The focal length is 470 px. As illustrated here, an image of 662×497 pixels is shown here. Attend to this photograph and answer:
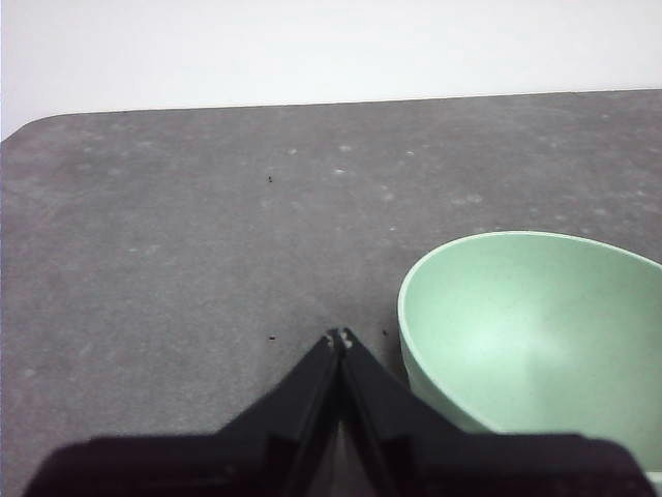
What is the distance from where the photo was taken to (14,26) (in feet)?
2.12

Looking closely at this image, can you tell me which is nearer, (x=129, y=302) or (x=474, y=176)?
(x=129, y=302)

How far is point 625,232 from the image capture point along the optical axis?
1.363 ft

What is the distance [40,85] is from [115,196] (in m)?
0.35

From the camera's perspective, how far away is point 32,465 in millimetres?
228

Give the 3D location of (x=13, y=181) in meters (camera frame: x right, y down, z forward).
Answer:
(-0.352, -0.073, 0.511)

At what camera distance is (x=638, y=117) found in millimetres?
692

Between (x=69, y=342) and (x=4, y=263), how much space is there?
0.432ft

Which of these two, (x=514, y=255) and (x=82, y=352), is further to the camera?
(x=82, y=352)

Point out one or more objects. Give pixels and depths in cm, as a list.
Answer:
- green bowl (537,337): 27.2 cm

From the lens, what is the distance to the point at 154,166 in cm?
54.7

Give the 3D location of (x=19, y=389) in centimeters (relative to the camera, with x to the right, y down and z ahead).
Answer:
(-18.2, 8.0, 26.7)

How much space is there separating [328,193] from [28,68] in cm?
51.9

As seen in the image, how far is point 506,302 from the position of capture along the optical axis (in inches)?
10.77

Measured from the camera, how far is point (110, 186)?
0.50m

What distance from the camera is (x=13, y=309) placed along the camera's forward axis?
0.33 metres

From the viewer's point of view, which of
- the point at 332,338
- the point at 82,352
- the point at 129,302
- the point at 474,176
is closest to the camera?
the point at 332,338

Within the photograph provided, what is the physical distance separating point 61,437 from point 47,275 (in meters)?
0.16
